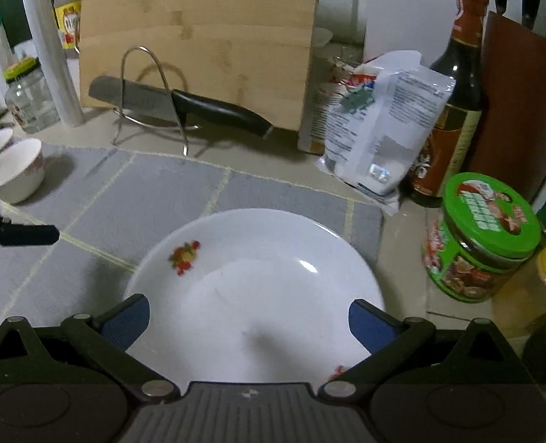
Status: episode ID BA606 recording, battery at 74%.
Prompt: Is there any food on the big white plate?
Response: No, the plate has no food on it.

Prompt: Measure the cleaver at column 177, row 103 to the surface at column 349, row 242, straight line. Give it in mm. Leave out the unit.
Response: 248

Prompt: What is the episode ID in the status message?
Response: The episode ID is BA606.

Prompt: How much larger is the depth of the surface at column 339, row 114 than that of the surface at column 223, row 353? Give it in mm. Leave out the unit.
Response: 97

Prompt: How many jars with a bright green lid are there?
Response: There is one jar with a bright green lid.

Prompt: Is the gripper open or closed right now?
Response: It is open.

